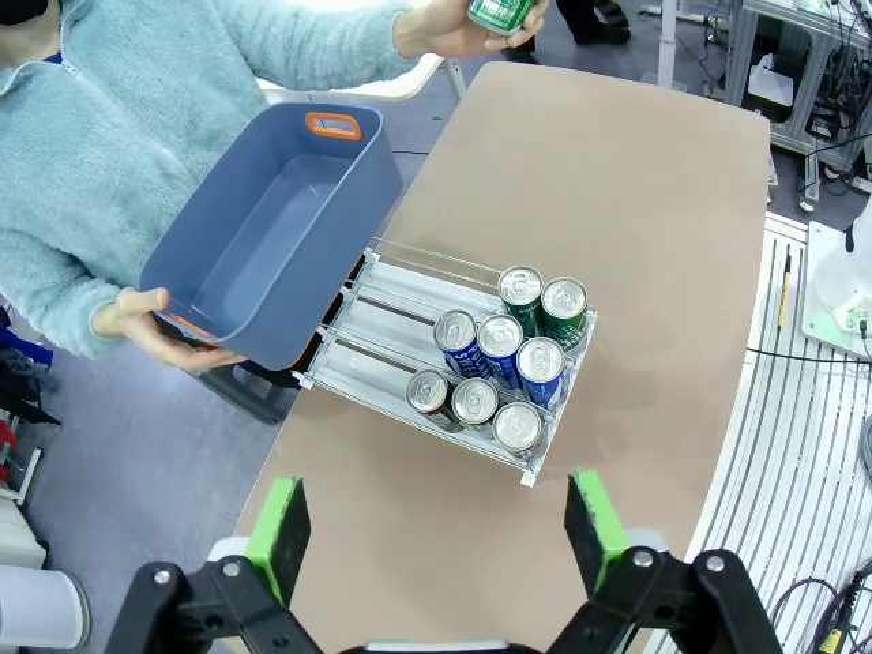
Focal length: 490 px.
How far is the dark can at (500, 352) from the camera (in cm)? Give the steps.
Actual size: about 3.7 cm
Opposite edges: (483, 352), (517, 352)
Size in pixels = 517 - 483 = 34 px
Distance from the camera = focal length * actual size / size in pixels = 490 * 3.7 / 34 = 53.3 cm
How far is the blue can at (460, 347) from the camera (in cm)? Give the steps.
Actual size: about 3.8 cm
Opposite edges: (445, 353), (477, 341)
Size in pixels = sqrt((477 - 445)^2 + (353 - 341)^2) = 34 px
Distance from the camera = focal length * actual size / size in pixels = 490 * 3.8 / 34 = 54.8 cm
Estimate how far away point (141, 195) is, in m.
0.534
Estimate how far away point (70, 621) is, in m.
1.418
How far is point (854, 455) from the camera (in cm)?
58.4
